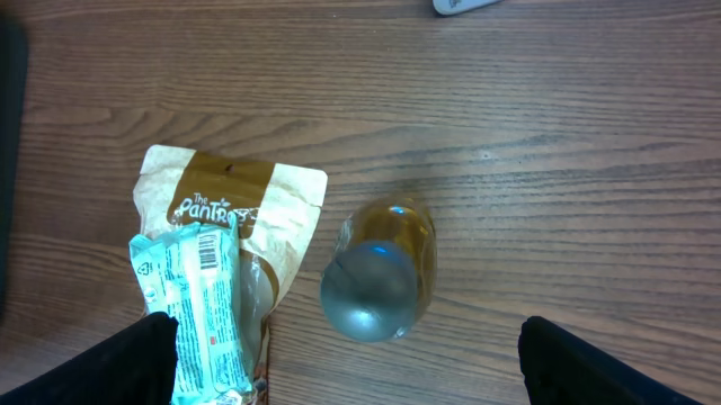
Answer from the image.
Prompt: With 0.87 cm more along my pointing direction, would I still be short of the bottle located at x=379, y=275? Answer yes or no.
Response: Yes

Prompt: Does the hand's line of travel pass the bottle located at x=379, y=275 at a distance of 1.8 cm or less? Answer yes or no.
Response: Yes

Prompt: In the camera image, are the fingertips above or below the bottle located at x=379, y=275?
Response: Below

